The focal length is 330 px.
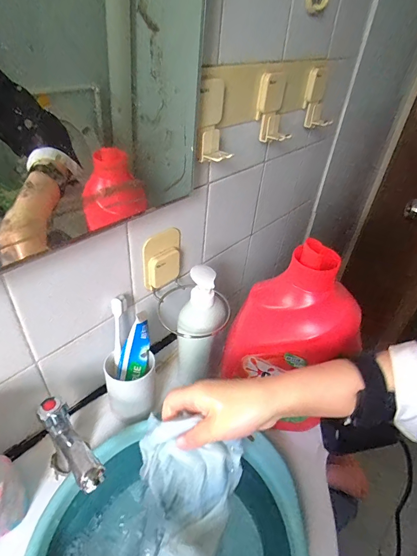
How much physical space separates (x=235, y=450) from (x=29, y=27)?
2.300 ft

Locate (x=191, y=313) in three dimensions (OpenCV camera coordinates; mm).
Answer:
(-25, 53, 501)

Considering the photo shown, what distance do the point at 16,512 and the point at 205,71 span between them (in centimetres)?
57.3

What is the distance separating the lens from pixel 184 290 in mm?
551

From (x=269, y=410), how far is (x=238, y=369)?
164mm

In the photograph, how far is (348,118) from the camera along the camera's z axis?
0.73 metres

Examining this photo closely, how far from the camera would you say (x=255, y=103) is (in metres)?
0.50

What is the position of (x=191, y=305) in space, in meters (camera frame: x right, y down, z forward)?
(-0.026, 0.041, 0.500)

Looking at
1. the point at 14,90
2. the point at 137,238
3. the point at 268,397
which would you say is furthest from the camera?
the point at 14,90

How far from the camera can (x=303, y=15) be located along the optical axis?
19.68 inches

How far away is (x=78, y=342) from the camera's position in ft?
1.52

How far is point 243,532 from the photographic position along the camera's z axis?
17.55 inches

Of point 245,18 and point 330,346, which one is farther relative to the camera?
point 245,18

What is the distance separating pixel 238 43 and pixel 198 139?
331 mm

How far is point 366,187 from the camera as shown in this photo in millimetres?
1073

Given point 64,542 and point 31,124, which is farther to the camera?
point 31,124

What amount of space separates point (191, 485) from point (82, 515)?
192 millimetres

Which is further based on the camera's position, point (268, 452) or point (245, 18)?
point (245, 18)

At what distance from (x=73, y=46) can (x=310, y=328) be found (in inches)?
22.14

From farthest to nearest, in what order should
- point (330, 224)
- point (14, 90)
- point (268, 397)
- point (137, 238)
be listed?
point (330, 224) > point (14, 90) > point (137, 238) > point (268, 397)

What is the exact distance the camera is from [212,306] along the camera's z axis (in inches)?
19.73

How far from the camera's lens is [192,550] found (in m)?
0.37

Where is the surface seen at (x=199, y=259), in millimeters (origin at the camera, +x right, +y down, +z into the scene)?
(-16, -33, 590)
